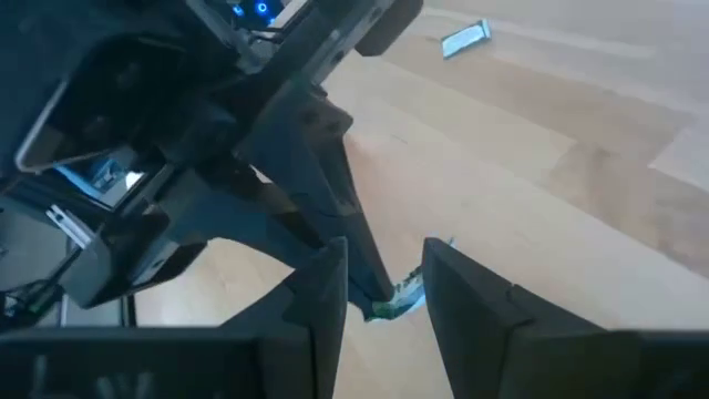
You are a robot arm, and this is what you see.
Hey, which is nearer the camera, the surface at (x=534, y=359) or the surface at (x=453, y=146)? The surface at (x=534, y=359).
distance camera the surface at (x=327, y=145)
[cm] ~14.5 cm.
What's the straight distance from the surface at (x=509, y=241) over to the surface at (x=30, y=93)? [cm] ~26.6 cm.
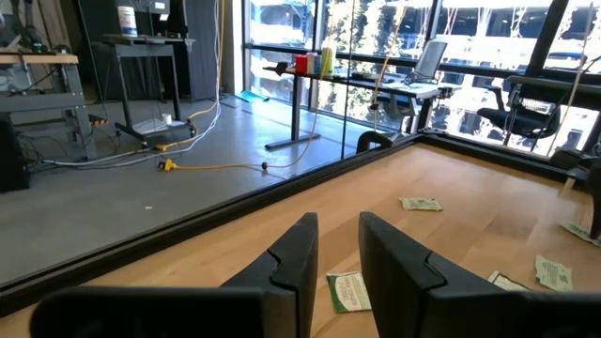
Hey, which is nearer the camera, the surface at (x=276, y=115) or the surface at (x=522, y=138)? The surface at (x=522, y=138).
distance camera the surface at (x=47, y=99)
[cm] ~230.8 cm.
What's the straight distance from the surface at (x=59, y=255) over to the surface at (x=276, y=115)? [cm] ~303.8 cm.
